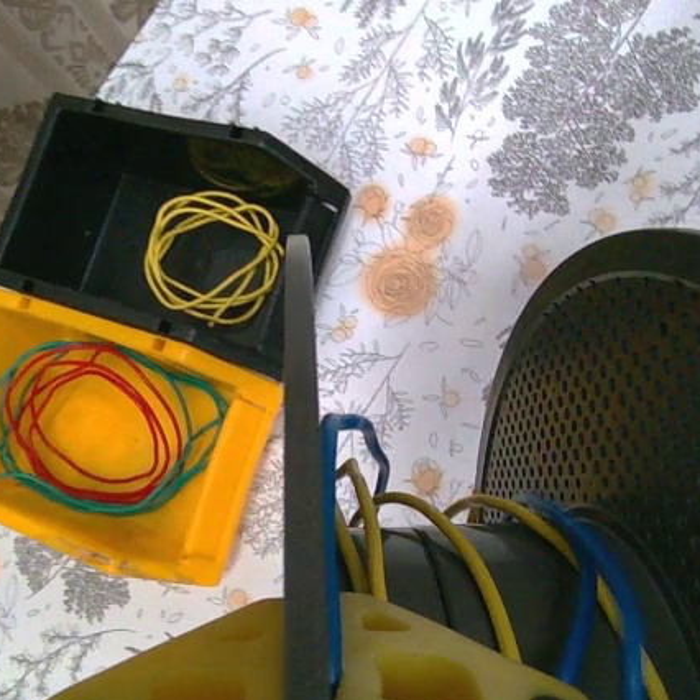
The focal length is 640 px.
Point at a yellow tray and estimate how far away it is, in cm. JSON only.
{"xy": [173, 543], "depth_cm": 37.8}
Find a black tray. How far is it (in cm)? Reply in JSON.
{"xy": [104, 165], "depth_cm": 42.4}
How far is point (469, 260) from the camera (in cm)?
38.2
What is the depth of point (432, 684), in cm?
7.2
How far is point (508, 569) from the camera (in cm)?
12.1
